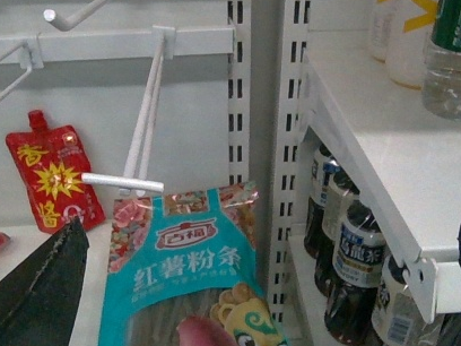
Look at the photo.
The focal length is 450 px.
**Does the TCP fall short of the teal noodle packet seen at column 198, row 310 after 100mm along its heading? Yes or no?**
yes

**how far to strafe and how far to raise or lower to aim at the teal noodle packet seen at column 198, row 310
(in millimetres)**
40mm left, 305mm down

